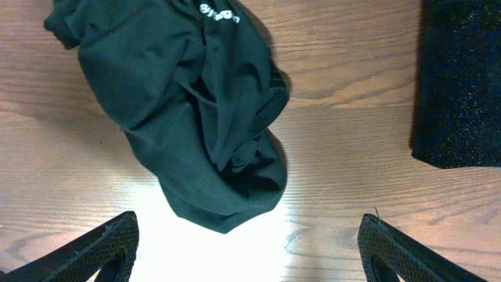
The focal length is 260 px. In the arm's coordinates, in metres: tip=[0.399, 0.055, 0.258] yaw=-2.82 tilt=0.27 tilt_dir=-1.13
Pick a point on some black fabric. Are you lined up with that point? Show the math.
Black fabric: at (186, 83)
Where the gripper would land: (255, 137)
Error right in the image ≈ -0.085 m
Error up in the image ≈ 0.067 m
Image right, in the arm's axes = (cos(yaw), sin(yaw)) = (cos(-2.82), sin(-2.82)) = (-0.949, -0.316)
Image up, in the arm's axes = (-sin(yaw), cos(yaw)) = (0.316, -0.949)
Move = error right · image right + error up · image up = -0.085 · (-0.949, -0.316) + 0.067 · (0.316, -0.949) = (0.102, -0.037) m
New position = tip + move = (0.399, 0.055) + (0.102, -0.037) = (0.501, 0.018) m
Length of the move = √(0.102² + (-0.037)²) = 0.109 m
Lined up (within 0.02 m)? 0.109 ≥ 0.02, so no
